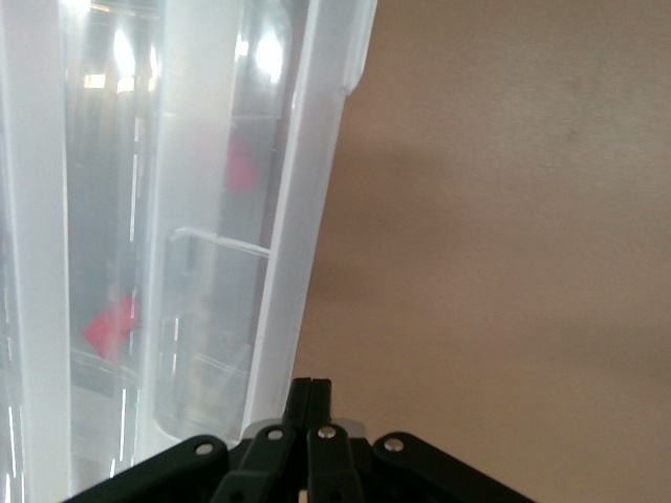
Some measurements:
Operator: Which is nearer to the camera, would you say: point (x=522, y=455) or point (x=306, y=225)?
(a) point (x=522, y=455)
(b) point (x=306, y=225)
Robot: b
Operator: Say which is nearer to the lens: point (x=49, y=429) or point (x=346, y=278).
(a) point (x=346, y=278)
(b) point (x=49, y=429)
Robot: b
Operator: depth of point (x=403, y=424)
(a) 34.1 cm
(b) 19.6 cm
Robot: a
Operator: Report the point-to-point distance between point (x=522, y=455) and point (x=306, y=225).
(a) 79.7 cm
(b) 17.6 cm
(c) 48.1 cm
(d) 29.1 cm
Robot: d
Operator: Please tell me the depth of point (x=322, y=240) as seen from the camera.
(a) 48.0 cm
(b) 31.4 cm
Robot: b
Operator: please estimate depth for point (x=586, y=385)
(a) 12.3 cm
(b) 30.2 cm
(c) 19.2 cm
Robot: b
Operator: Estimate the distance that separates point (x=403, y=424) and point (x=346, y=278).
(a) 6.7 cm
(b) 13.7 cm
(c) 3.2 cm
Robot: b
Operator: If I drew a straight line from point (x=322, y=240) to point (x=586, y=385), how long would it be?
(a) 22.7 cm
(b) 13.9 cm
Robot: a
